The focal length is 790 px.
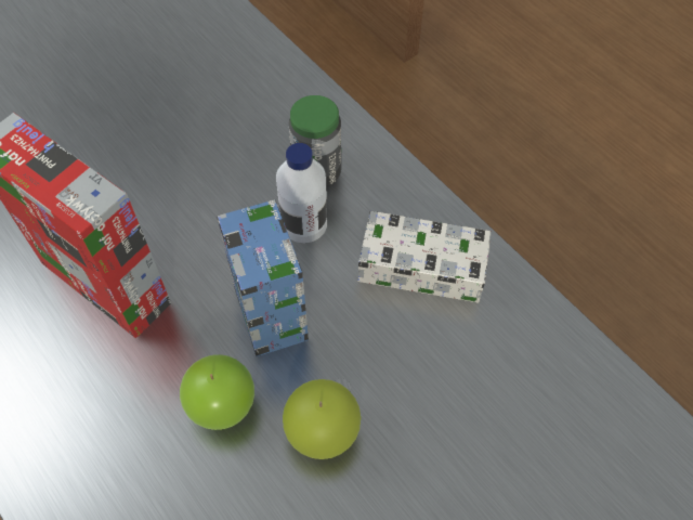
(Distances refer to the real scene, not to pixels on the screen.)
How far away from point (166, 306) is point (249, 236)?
196 mm

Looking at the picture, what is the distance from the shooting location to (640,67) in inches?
88.80

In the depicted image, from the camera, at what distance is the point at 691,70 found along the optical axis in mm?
2250

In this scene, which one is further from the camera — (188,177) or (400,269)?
(188,177)

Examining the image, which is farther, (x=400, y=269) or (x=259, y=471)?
(x=400, y=269)

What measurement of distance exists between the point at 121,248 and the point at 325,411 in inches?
10.42

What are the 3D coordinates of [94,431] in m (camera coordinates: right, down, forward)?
(-0.278, 0.190, 0.868)

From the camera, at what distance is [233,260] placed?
0.79m

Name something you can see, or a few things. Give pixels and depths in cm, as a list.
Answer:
- box [425,256]: 92.8 cm
- bottle [302,194]: 90.7 cm
- jar [318,132]: 94.0 cm

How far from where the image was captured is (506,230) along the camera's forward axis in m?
1.97

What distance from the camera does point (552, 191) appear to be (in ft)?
6.67

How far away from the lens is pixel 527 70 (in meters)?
2.25

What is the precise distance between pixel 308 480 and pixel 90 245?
33.5cm

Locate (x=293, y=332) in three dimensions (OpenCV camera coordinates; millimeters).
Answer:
(-60, 82, 893)

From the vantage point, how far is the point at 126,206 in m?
0.76

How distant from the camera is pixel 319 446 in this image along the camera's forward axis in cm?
80.1

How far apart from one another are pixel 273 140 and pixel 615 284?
3.696 feet

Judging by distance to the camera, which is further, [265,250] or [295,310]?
[295,310]
